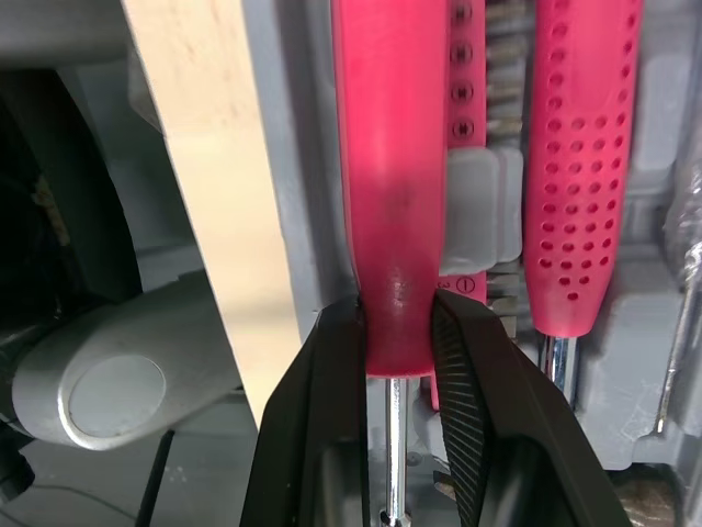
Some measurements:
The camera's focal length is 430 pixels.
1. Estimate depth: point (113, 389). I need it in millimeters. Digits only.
250
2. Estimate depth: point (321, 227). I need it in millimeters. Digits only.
113
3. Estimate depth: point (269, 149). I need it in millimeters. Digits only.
108
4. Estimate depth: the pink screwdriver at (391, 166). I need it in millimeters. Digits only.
79
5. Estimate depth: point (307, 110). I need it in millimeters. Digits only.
103
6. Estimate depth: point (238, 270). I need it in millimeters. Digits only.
141
